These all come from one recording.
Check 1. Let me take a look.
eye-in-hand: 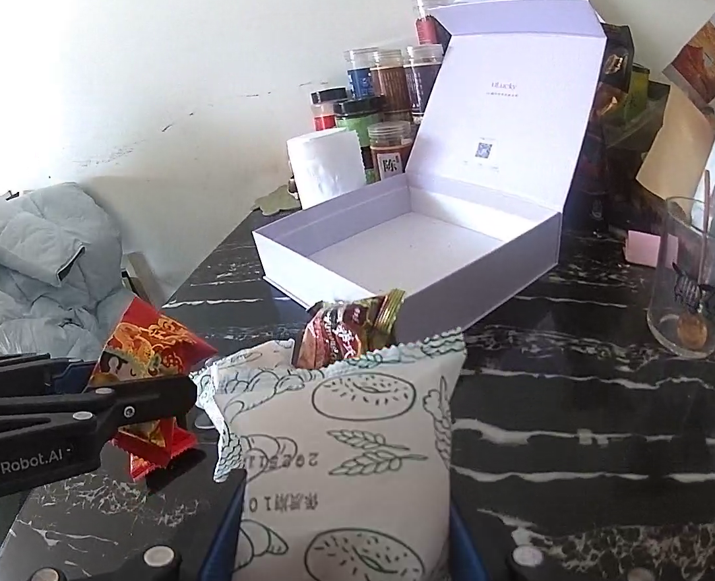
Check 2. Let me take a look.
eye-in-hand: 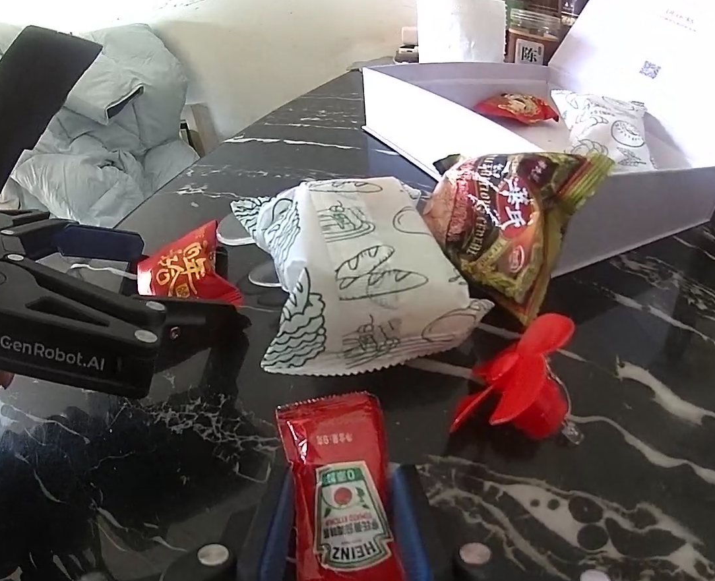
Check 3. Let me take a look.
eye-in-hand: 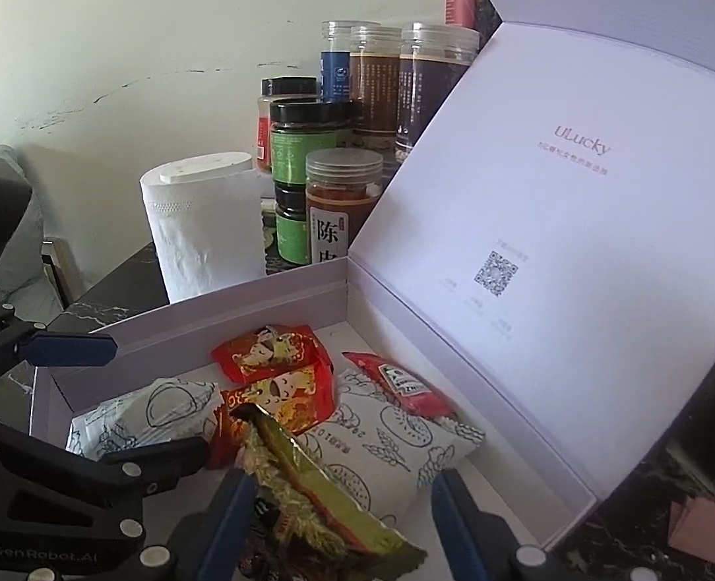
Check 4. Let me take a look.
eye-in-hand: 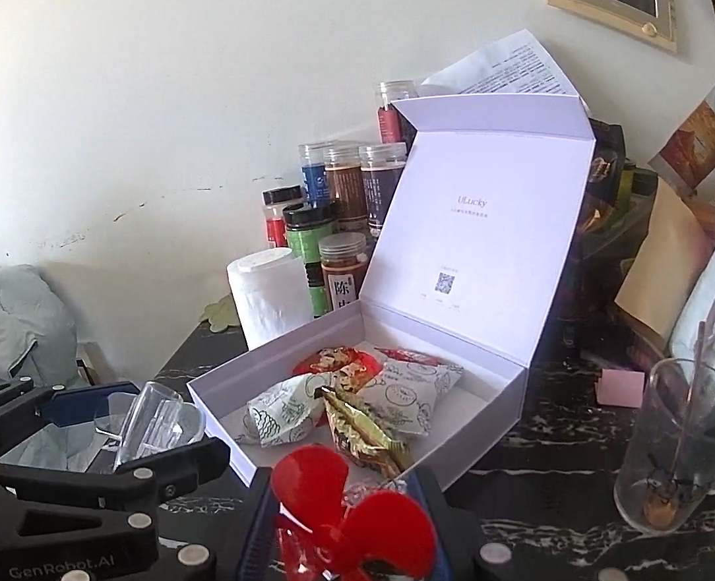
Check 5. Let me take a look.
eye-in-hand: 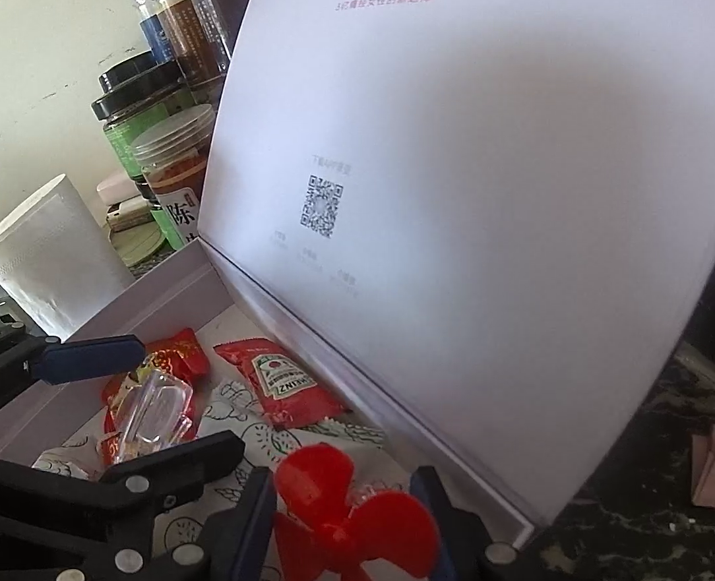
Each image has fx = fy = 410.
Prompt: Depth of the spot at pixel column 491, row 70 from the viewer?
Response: 8.9 centimeters

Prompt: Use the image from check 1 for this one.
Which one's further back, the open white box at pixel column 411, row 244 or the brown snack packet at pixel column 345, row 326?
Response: the open white box

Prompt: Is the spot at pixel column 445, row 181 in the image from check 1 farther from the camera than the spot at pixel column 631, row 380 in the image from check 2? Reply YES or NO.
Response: YES

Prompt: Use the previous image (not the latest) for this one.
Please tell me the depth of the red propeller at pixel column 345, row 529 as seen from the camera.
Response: 8.5 centimeters

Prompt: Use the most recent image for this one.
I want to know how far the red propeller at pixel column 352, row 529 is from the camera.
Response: 8.2 centimeters

